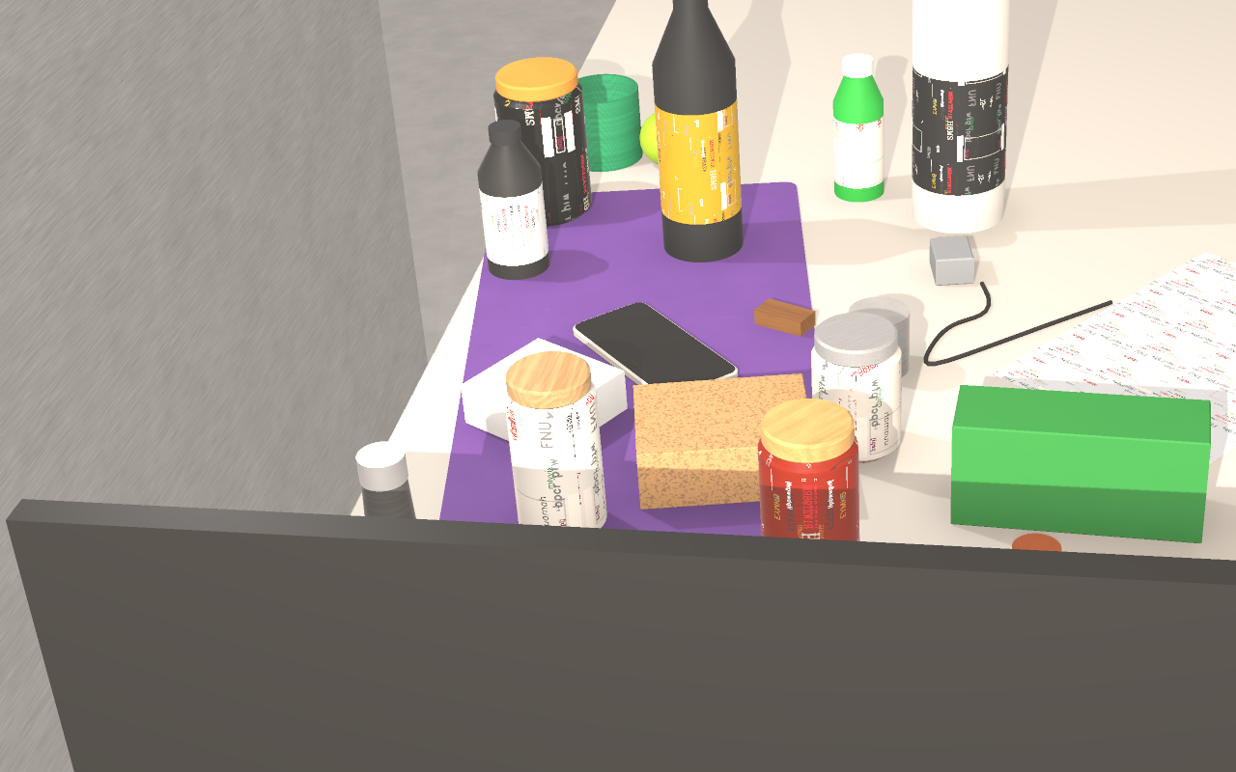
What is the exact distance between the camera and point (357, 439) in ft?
8.803

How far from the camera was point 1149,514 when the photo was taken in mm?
1489

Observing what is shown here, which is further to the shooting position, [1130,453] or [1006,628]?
[1130,453]

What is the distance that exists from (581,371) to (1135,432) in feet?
1.316

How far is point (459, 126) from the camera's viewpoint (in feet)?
12.433

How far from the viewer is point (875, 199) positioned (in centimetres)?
201.6

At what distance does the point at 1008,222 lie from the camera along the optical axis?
195.3cm

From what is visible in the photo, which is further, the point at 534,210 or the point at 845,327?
the point at 534,210

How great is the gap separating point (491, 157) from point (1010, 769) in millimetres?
976

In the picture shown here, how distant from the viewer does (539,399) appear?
1474 millimetres

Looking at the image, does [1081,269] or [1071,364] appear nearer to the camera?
[1071,364]

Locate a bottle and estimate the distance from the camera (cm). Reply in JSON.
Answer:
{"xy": [858, 132], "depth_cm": 197.4}

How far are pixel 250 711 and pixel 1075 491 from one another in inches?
26.02

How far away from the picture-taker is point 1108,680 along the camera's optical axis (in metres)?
1.001

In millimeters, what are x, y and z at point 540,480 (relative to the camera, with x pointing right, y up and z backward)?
(-57, -70, -1509)

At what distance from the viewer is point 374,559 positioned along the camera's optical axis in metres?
1.048

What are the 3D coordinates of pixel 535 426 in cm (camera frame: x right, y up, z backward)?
(-6.0, -2.9, -148.4)

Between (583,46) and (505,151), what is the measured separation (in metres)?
2.272

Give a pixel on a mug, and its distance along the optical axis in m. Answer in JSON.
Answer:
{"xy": [611, 122], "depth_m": 2.088}
